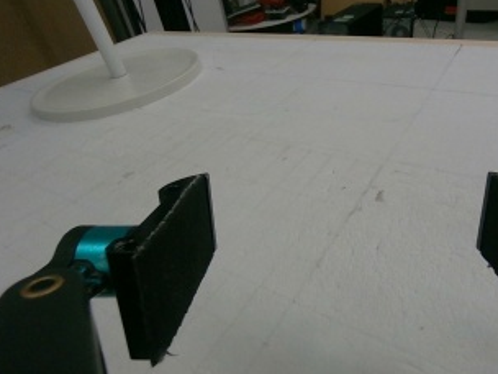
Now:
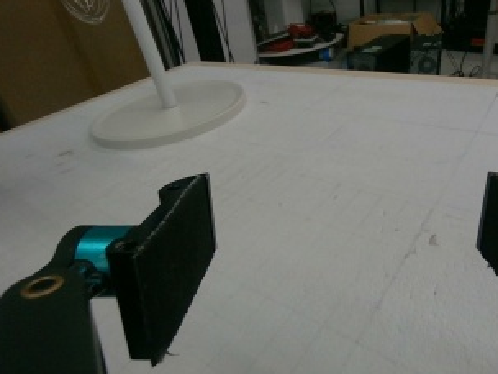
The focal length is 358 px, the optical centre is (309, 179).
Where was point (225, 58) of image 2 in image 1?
[190, 28]
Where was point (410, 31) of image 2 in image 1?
[383, 0]
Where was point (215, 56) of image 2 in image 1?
[180, 26]
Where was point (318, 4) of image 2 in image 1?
out of view
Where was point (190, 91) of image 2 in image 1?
[142, 59]
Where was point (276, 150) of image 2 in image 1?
[227, 115]
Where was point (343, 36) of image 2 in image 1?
[315, 7]
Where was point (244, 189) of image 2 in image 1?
[191, 155]
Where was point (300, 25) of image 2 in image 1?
out of view
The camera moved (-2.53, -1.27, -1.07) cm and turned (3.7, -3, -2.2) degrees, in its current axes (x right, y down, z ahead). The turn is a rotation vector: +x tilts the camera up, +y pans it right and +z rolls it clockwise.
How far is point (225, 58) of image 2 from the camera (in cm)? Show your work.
Match in image 1: (190, 28)
Lens distortion: small
Without the rotation = (190, 28) rotated by (-3.7, 3, 2.2) degrees = (218, 53)
Shift in x = 218 − 225 = -7 px, too small to triangulate
Estimated depth ≈ 154.3 cm
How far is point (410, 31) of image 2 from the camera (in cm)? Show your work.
Match in image 1: (383, 0)
Lens distortion: small
Without the rotation = (383, 0) rotated by (-3.7, 3, 2.2) degrees = (407, 29)
Shift in x = 407 − 410 = -3 px, too small to triangulate
Estimated depth ≈ 251.1 cm
